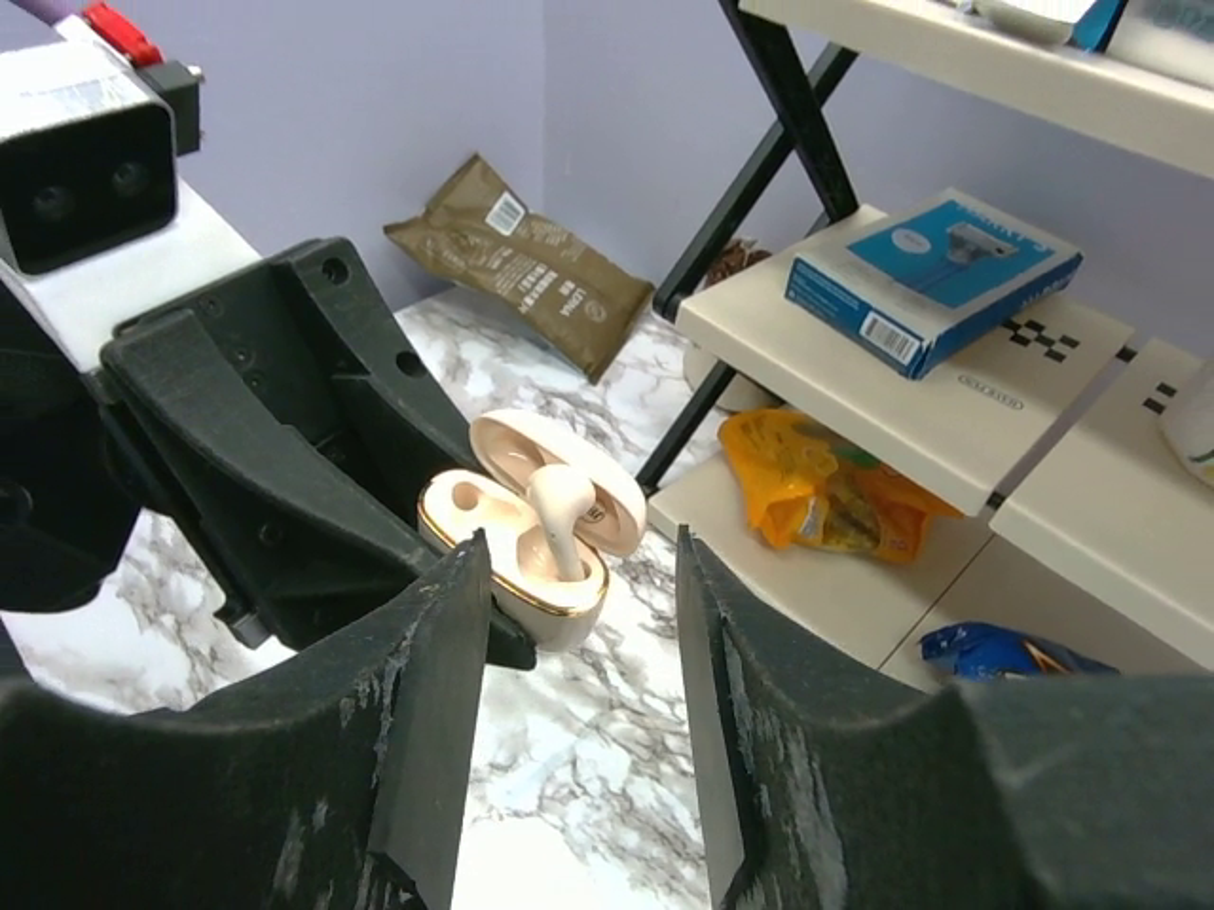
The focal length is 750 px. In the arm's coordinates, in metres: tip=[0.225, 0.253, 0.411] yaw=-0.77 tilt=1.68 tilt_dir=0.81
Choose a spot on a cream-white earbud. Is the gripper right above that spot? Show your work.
Cream-white earbud: pixel (562, 493)
Going straight down, the gripper lands at: (559, 847)
Offset right in the picture ≈ -0.005 m
Offset up in the picture ≈ 0.023 m
Picture right, in the arm's axes = (cos(yaw), sin(yaw)) = (cos(-0.77), sin(-0.77)) = (0.718, -0.696)
Picture up, in the arm's axes = (-sin(yaw), cos(yaw)) = (0.696, 0.718)
Move = offset right × picture right + offset up × picture up = -0.005 × (0.718, -0.696) + 0.023 × (0.696, 0.718) = (0.012, 0.020) m
Goal = tip + move = (0.225, 0.253) + (0.012, 0.020) = (0.237, 0.273) m
Length of the move = √(0.012² + 0.020²) = 0.023 m
Lined up (within 0.02 m)? 0.023 ≥ 0.02, so no
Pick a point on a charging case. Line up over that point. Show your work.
Charging case: pixel (558, 611)
Going straight down, the gripper lands at: (559, 847)
Offset right in the picture ≈ -0.004 m
Offset up in the picture ≈ 0.006 m
Picture right, in the arm's axes = (cos(yaw), sin(yaw)) = (cos(-0.77), sin(-0.77)) = (0.718, -0.696)
Picture up, in the arm's axes = (-sin(yaw), cos(yaw)) = (0.696, 0.718)
Move = offset right × picture right + offset up × picture up = -0.004 × (0.718, -0.696) + 0.006 × (0.696, 0.718) = (0.001, 0.007) m
Goal = tip + move = (0.225, 0.253) + (0.001, 0.007) = (0.226, 0.260) m
Length of the move = √(0.001² + 0.007²) = 0.007 m
Lined up before moving (within 0.02 m)? 0.007 < 0.02, so yes
